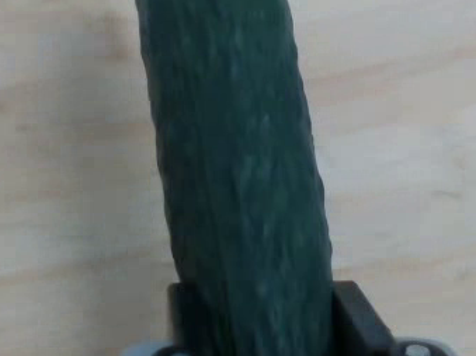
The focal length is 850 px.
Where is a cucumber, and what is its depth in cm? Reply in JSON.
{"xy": [242, 178], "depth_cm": 17.4}
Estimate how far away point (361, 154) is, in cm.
29.9
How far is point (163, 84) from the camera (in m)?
0.186
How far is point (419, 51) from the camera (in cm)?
31.4
